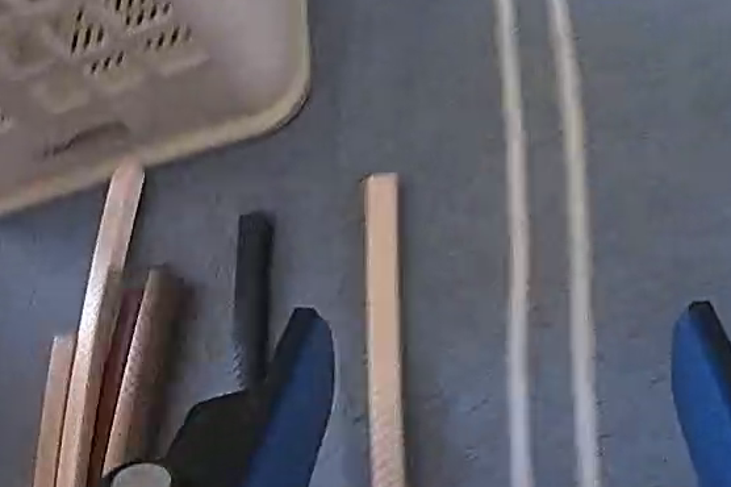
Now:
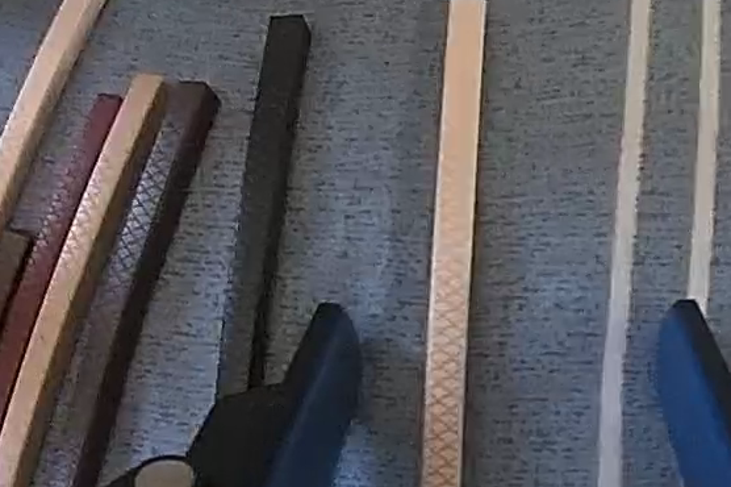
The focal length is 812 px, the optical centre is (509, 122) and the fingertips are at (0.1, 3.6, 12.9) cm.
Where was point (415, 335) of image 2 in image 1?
[363, 446]
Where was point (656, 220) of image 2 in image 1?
[543, 330]
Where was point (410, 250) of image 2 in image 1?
[354, 383]
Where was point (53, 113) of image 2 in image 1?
[98, 308]
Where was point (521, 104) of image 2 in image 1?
[430, 256]
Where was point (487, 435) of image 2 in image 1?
out of view
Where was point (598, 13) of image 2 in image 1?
[484, 169]
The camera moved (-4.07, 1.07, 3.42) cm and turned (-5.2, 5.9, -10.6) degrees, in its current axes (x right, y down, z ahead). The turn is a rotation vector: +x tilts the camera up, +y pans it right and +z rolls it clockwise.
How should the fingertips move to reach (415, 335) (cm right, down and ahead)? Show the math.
Same point in image 1: (363, 446)
Lens distortion: significant, but it mostly cancels in the depth
Corrected for the turn = (363, 446) rotated by (5.2, -5.9, 10.6) degrees = (230, 332)
Shift in x = 230 − 415 = -185 px
Pixels from centre = 230 − 509 = -279 px
Depth = (focal length × move right − pixels from centre × move ahead) / shift = (812 × (-4.07) − (-279) × 3.42) / (-185) = (-3304.84 − (-954.18)) / (-185) = -2350.66 / (-185) = 12.7 cm
Right of the camera = (x − centre x) × depth / focal length = (415 − 509) × 12.7 / 812 = -1.5 cm
Down from the camera = (y − centre y) × depth / focal length = (335 − 122) × 12.7 / 812 = 3.3 cm
Offset = (right, down, depth) − fingertips = (-1.5, 3.3, 12.7) − (0.1, 3.6, 12.9) = (-1.6, -0.3, -0.2) cm
Would closing now pinch that exact spot? yes
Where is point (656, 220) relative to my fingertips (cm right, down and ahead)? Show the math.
Same point in image 1: (543, 330)
Lens distortion: small
Corrected for the turn = (543, 330) rotated by (5.2, -5.9, 10.6) degrees = (428, 249)
Shift in x = 428 − 656 = -228 px
Pixels from centre = 428 − 509 = -81 px
Depth = (focal length × move right − pixels from centre × move ahead) / shift = (812 × (-4.07) − (-81) × 3.42) / (-228) = (-3304.84 − (-277.02)) / (-228) = -3027.82 / (-228) = 13.3 cm
Right of the camera = (x − centre x) × depth / focal length = (656 − 509) × 13.3 / 812 = 2.4 cm
Down from the camera = (y − centre y) × depth / focal length = (220 − 122) × 13.3 / 812 = 1.6 cm
Offset = (right, down, depth) − fingertips = (2.4, 1.6, 13.3) − (0.1, 3.6, 12.9) = (2.3, -2.0, 0.4) cm
Would closing now pinch that exact spot? no
